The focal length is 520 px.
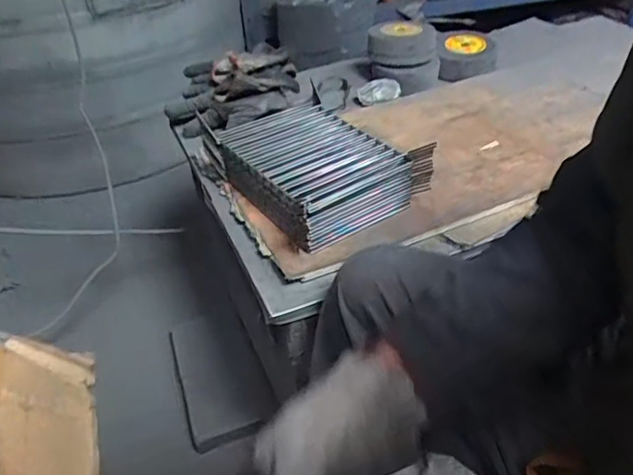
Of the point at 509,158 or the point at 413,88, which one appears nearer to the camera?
the point at 509,158

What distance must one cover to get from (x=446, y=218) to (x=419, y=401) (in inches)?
17.01

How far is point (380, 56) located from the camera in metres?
1.044

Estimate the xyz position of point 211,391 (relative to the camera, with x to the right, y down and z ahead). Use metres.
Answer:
(-0.203, 0.299, 1.025)

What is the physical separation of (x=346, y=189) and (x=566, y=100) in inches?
24.19

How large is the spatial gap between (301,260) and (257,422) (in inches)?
17.68

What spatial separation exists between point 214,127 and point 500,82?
23.94 inches

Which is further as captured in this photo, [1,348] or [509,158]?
[509,158]

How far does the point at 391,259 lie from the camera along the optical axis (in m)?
0.587

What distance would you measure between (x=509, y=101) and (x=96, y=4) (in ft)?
3.198

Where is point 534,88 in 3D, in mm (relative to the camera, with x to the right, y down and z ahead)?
(454, -309, 1079)

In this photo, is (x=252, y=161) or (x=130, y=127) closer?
(x=252, y=161)

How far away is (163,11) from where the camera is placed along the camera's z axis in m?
1.514

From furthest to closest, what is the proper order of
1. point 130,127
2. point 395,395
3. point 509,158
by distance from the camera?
point 130,127, point 509,158, point 395,395

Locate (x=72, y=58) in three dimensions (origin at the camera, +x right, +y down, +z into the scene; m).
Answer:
(-0.657, -0.482, 1.431)

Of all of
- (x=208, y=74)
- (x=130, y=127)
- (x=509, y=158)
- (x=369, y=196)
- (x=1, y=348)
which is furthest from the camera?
(x=130, y=127)

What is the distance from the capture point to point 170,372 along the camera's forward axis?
3.883 ft

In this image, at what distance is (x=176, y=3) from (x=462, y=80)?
916mm

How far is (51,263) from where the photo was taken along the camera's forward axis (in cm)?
137.9

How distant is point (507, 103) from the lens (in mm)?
1044

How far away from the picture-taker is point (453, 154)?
884 millimetres

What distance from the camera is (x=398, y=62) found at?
1067 mm

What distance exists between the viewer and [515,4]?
2514 mm
